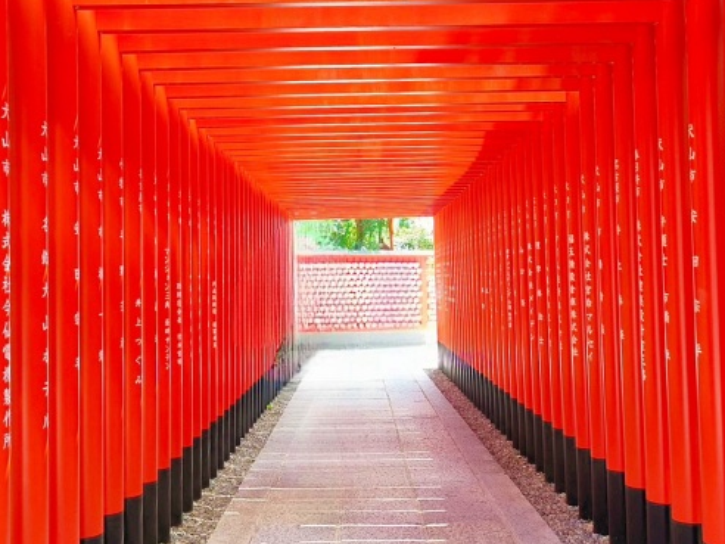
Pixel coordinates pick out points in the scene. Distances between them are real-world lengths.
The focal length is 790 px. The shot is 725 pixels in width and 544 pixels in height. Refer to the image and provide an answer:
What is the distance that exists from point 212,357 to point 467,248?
514 cm

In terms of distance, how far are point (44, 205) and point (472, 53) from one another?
2669 mm

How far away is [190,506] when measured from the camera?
230 inches

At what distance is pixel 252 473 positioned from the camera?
6.71 meters

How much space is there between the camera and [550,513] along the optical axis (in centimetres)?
567

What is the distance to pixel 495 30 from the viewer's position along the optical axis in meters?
4.41

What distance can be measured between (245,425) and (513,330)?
312 cm

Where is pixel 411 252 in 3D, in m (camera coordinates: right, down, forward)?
(1.13, -0.43, 18.11)

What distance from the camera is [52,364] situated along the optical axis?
10.9ft

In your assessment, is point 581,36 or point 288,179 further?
point 288,179

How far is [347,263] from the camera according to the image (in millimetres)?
17649

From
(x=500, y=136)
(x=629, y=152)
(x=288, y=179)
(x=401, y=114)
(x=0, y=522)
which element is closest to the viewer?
(x=0, y=522)

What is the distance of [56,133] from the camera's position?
3.36 meters

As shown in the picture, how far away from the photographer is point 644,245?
14.0ft

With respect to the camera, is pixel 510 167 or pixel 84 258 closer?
pixel 84 258

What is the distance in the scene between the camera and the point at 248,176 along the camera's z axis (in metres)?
9.35

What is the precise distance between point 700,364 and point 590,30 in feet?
6.41

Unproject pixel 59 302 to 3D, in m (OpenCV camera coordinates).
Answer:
(-1.29, 0.13, 3.36)

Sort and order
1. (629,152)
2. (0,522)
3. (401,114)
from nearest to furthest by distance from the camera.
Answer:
(0,522)
(629,152)
(401,114)

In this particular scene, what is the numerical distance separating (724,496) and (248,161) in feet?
19.7

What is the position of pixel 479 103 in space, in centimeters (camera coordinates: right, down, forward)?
(83, -119, 568)

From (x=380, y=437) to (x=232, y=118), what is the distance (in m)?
3.77
